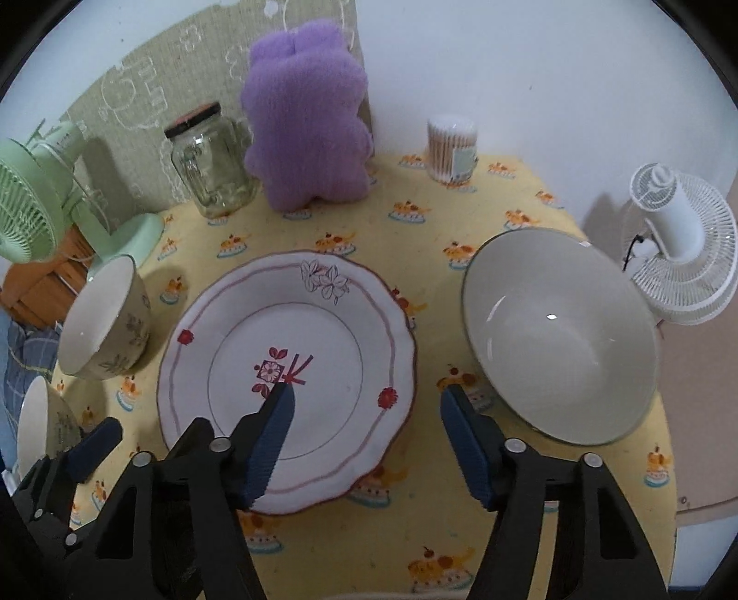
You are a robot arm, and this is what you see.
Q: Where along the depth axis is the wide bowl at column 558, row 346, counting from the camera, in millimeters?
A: 167 mm
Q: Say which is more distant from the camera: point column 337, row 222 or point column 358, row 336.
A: point column 337, row 222
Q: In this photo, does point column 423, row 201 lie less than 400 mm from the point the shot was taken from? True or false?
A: true
